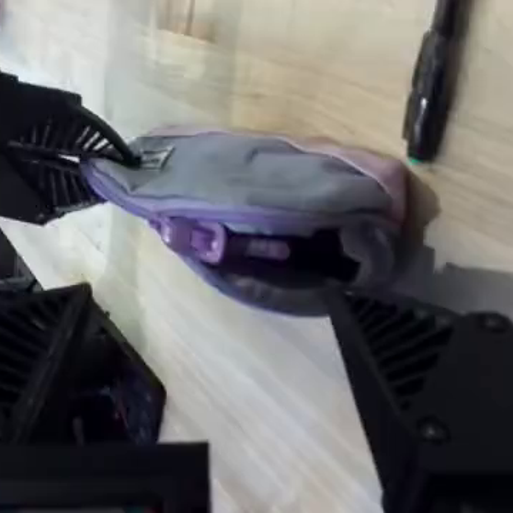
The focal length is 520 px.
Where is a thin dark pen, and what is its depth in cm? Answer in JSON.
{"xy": [429, 79], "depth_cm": 22.6}
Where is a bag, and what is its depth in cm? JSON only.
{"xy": [267, 180], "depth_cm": 23.0}
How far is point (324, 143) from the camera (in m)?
0.290
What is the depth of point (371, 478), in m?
0.289
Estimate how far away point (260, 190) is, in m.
0.219
